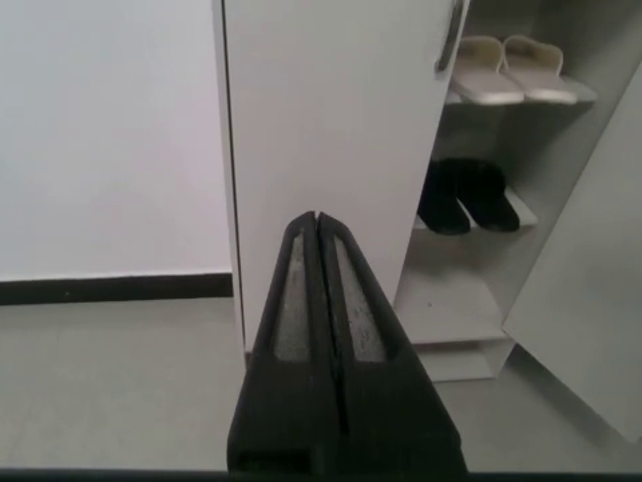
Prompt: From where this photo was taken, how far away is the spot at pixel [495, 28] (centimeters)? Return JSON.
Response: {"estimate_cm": 70.4}

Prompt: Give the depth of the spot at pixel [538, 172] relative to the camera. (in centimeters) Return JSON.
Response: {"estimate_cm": 70.5}

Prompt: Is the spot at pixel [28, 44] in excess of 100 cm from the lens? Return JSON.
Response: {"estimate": false}

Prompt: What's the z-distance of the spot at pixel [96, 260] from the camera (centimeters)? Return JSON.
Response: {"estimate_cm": 85.6}

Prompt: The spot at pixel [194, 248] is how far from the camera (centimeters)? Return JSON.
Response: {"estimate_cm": 87.5}

